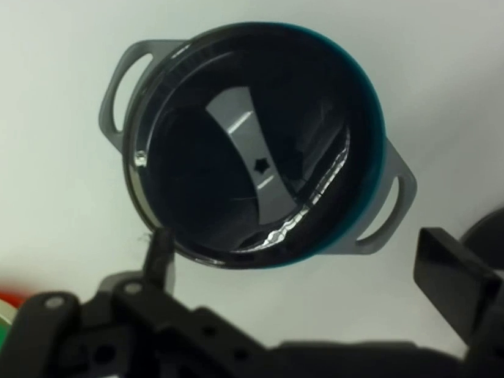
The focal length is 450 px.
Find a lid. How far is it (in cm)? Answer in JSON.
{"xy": [246, 142], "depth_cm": 18.5}
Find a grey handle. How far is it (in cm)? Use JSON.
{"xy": [347, 245], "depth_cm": 21.7}
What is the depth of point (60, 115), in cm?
28.1
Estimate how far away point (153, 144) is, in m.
0.19
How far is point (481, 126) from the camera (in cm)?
28.4
